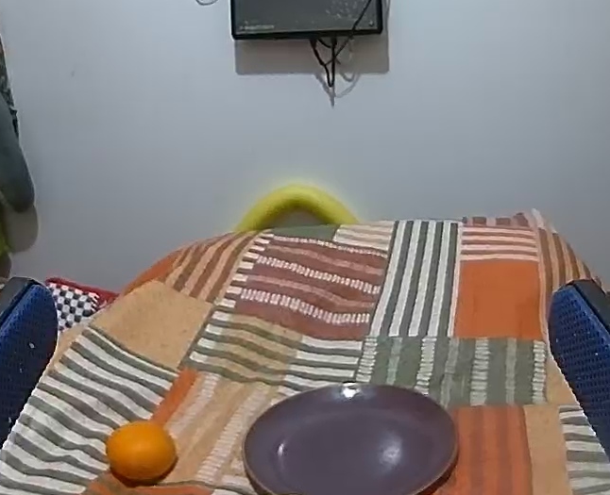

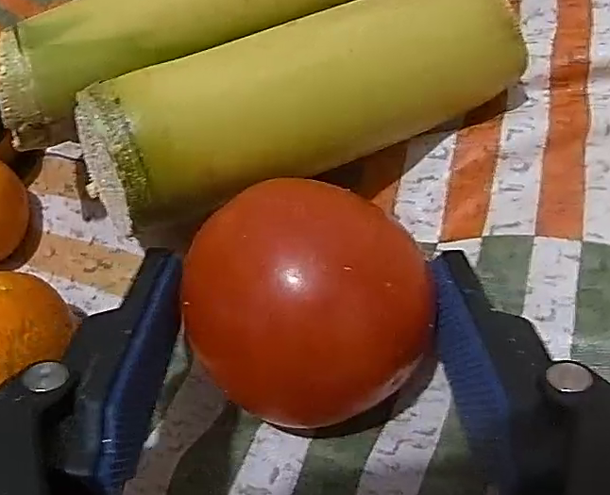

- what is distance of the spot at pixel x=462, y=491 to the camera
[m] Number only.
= 0.10
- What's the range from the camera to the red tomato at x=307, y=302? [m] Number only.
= 0.10
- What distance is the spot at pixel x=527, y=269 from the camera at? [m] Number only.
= 0.12
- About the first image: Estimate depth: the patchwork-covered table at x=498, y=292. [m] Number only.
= 0.77
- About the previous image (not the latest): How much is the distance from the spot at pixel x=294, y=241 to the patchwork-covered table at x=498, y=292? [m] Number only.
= 0.31
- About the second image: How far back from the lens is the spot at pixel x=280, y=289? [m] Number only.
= 0.10
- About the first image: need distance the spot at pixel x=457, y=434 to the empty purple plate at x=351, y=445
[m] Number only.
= 0.10
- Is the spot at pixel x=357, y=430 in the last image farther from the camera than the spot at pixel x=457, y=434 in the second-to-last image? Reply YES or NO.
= NO
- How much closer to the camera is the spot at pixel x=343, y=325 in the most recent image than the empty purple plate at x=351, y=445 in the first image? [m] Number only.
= 0.44
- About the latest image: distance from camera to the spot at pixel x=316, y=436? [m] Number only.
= 0.12
